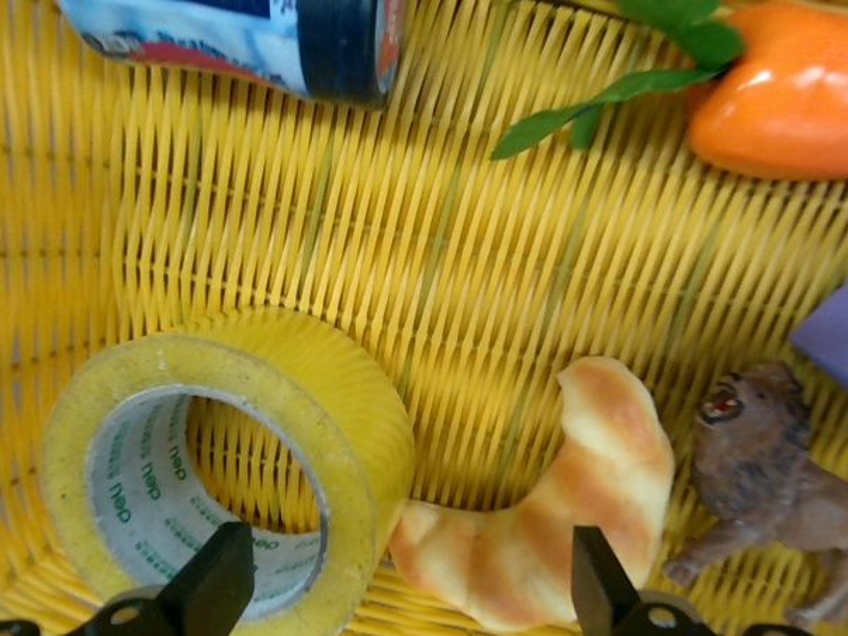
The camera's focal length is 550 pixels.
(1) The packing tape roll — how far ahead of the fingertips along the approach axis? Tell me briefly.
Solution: 2.3 cm.
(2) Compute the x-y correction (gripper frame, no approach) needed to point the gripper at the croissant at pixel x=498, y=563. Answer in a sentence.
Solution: The gripper should go 2.7 cm to the right and 2.3 cm down.
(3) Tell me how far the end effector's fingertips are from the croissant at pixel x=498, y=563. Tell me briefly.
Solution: Around 4.3 cm to the croissant.
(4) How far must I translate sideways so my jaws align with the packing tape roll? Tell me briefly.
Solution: 9.9 cm to the left or so.
